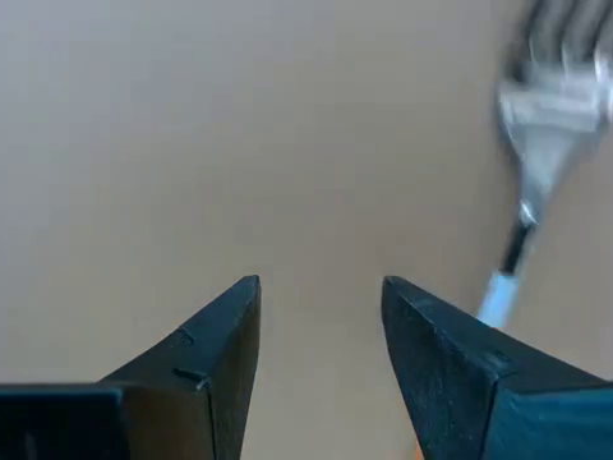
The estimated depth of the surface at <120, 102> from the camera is 5.2 inches.
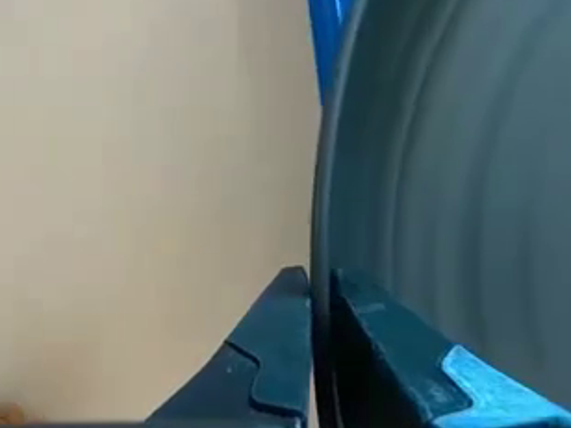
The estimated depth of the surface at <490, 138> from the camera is 5.0 inches.
